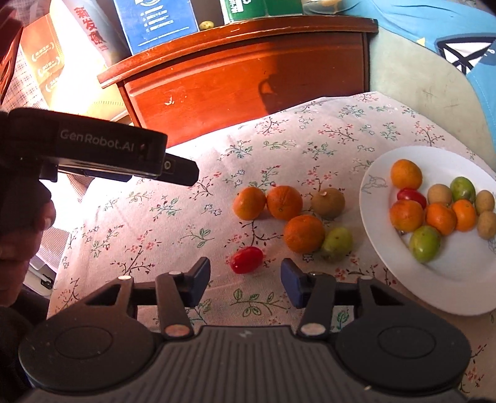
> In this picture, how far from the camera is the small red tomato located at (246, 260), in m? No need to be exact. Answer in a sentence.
Relative to the camera, the small red tomato located at (246, 260) sits at a depth of 0.17 m.
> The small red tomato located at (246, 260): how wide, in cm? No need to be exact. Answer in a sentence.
To grasp the small red tomato located at (246, 260), the gripper must open about 3 cm.
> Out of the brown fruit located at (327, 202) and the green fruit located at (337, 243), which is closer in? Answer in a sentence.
Between the brown fruit located at (327, 202) and the green fruit located at (337, 243), the lens is nearest to the green fruit.
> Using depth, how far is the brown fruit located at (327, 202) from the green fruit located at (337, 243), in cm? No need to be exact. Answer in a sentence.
Going straight from the brown fruit located at (327, 202) to the green fruit located at (337, 243) covers 4 cm.
